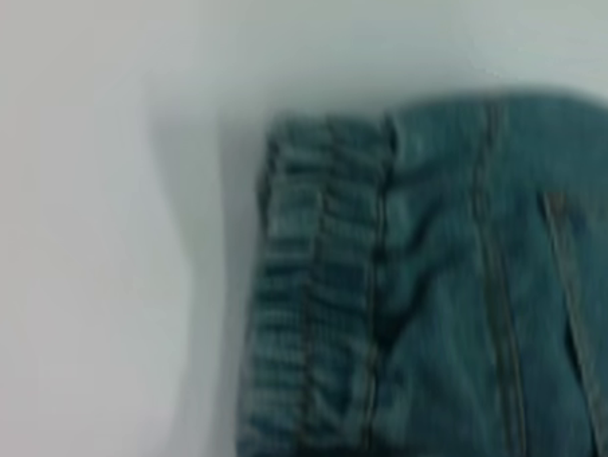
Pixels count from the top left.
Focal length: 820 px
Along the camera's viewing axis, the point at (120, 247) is 0.24 m out.
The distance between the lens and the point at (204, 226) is 0.26 m.
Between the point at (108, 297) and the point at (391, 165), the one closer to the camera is the point at (108, 297).
